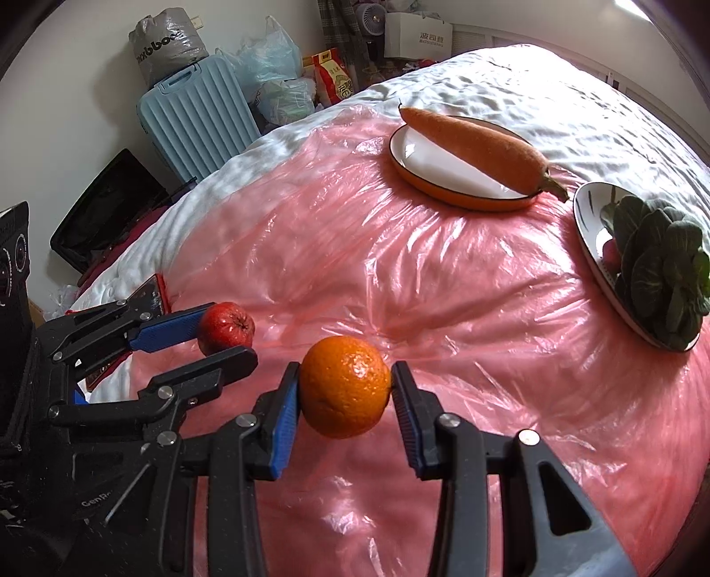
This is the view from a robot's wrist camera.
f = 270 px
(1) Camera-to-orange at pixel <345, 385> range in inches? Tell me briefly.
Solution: About 3.8 inches from the camera.
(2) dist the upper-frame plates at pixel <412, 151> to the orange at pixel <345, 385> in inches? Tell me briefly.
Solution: I get 10.2 inches.
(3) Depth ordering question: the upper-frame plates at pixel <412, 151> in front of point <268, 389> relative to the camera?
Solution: no
